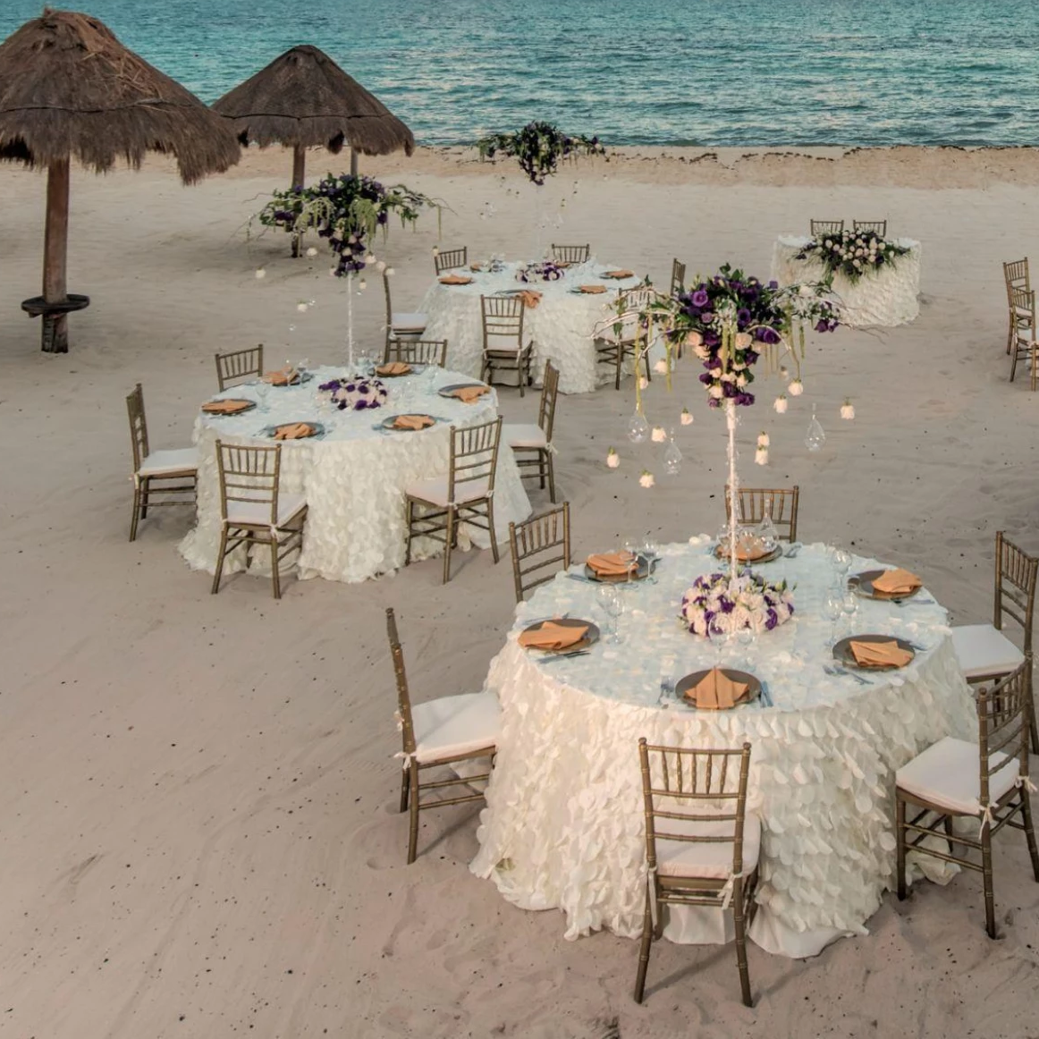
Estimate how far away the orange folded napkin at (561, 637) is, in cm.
657.8
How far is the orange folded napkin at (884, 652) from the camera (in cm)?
634.4
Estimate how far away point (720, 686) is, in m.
6.051
